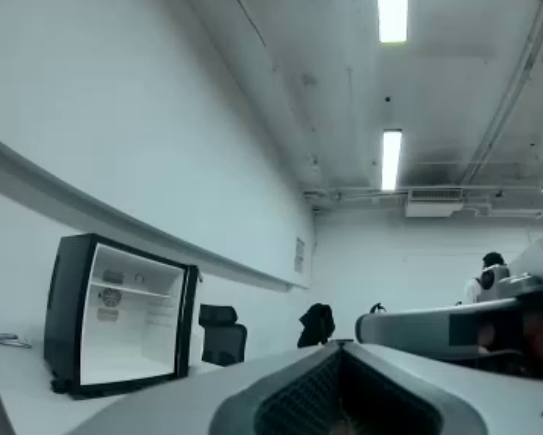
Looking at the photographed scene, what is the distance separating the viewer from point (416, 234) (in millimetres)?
3706

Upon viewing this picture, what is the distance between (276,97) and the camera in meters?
2.41

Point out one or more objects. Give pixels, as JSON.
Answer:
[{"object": "black mini fridge", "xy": [120, 314]}]

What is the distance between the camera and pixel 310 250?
441.3 cm

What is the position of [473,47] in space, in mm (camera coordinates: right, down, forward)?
(1808, -1727, 1356)

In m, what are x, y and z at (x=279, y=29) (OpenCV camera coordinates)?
(-0.019, -1.734, 1.823)

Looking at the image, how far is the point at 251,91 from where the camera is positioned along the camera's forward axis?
2.38 meters

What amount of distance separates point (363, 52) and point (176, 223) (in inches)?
88.46

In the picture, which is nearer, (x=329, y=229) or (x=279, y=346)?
(x=279, y=346)

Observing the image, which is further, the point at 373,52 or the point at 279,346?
the point at 279,346

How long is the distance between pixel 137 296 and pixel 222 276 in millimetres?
1393

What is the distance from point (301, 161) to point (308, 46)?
5.472 feet

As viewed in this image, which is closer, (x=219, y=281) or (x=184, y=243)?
(x=184, y=243)

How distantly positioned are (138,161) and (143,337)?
0.99 m

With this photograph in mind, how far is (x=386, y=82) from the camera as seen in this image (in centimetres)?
207.9

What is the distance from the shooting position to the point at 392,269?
370.7 centimetres

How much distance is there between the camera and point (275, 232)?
122.72 inches

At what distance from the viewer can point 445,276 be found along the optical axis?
3.21 m
